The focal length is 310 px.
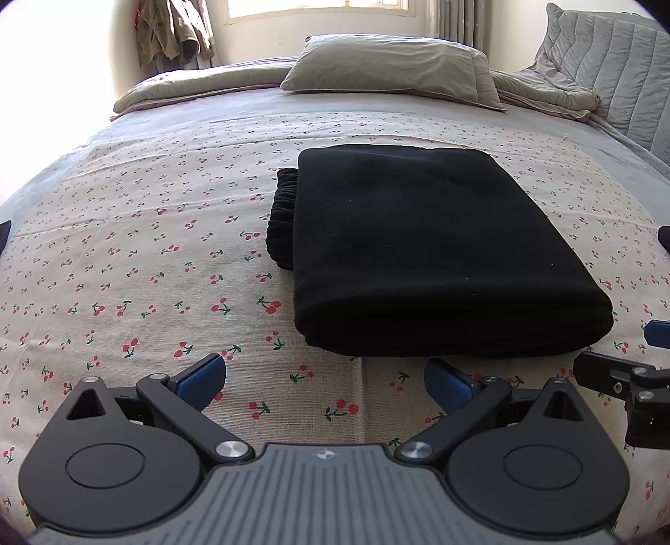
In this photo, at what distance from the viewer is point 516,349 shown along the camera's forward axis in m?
0.155

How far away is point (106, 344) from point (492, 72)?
129.9 cm

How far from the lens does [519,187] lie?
0.784 feet

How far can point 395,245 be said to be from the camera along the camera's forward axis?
15.3 cm

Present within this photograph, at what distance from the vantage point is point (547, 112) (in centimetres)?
80.0

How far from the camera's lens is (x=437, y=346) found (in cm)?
14.3

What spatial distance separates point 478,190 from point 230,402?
0.775ft

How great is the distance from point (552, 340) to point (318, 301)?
0.145 metres

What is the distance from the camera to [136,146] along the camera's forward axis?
51.9 centimetres

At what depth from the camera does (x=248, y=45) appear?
178.3 centimetres

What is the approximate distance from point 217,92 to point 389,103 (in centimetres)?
64.3

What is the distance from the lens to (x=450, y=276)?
5.52 inches

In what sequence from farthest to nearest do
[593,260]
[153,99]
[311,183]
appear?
1. [153,99]
2. [593,260]
3. [311,183]

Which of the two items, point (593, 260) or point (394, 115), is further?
point (394, 115)

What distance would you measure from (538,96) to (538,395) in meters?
1.290

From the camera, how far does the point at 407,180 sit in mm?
214

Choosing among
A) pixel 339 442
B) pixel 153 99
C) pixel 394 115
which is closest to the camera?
pixel 339 442

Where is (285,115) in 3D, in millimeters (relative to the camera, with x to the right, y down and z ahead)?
(-81, -351, 565)

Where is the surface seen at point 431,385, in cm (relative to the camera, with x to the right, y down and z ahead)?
(4.7, 4.3, 12.9)

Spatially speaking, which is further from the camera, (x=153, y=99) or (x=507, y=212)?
(x=153, y=99)

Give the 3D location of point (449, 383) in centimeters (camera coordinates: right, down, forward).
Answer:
(4.8, 3.7, 11.1)

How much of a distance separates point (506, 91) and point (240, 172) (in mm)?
1050

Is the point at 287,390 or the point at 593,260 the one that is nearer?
the point at 287,390
